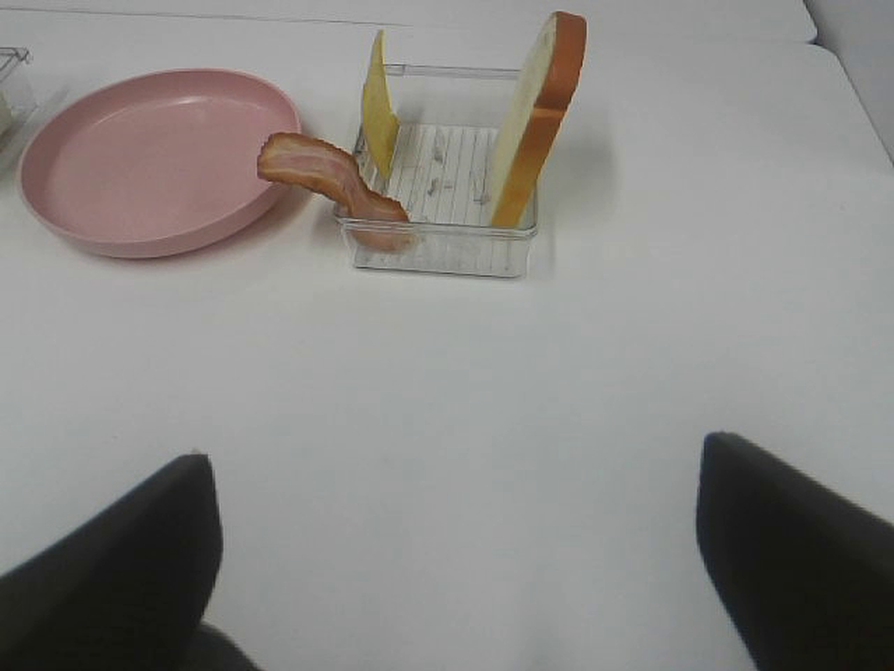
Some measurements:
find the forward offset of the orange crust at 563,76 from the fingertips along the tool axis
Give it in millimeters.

About 323 mm, forward only.

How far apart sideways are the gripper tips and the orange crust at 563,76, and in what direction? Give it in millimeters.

Maybe 73 mm to the right.

